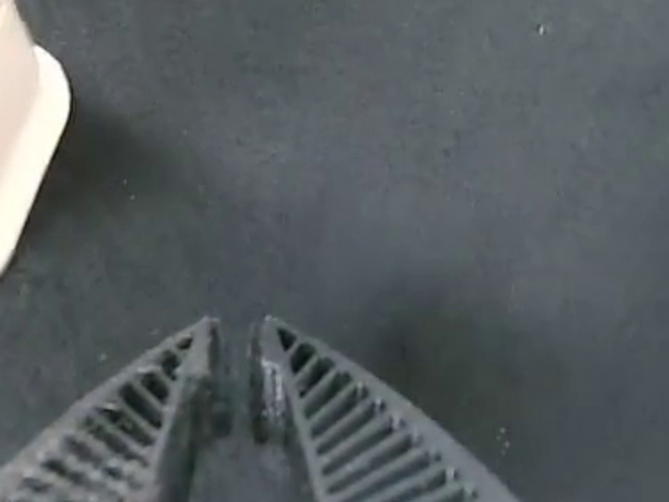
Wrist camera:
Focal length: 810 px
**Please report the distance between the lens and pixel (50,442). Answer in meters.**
~0.099 m.

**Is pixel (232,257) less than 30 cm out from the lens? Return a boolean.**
True

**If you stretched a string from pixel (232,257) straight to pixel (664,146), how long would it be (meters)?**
~0.109 m.

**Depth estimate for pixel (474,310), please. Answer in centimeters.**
~18.4 cm.

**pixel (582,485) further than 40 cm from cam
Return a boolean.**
False

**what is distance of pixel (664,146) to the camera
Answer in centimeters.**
~20.3 cm.

